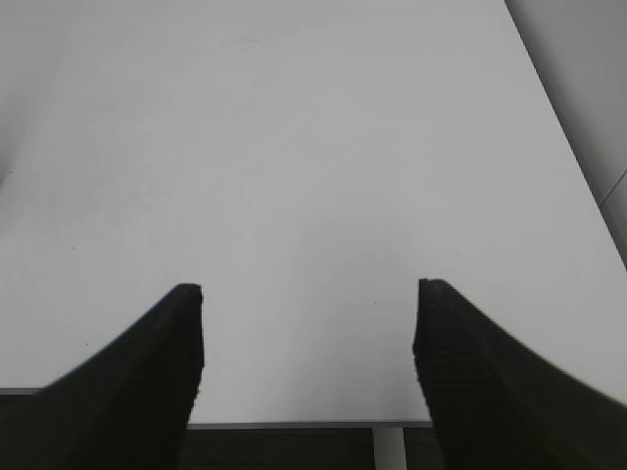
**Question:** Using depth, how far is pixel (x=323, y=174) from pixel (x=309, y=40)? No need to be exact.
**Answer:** 20 cm

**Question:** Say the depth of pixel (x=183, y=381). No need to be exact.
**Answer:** 10 cm

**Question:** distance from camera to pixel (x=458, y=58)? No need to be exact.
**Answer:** 54 cm

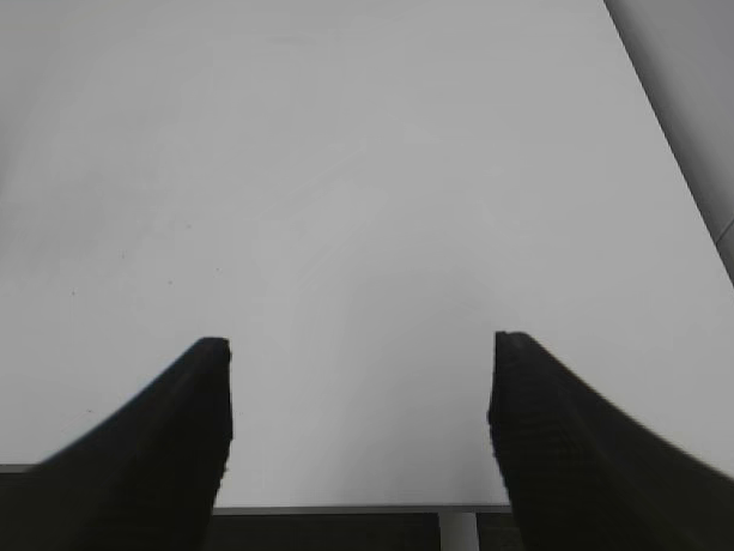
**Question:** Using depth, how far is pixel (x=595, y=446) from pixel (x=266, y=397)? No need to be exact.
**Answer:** 30 cm

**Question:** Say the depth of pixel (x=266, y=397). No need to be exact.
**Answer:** 36 cm

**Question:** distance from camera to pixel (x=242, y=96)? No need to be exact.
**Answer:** 51 cm

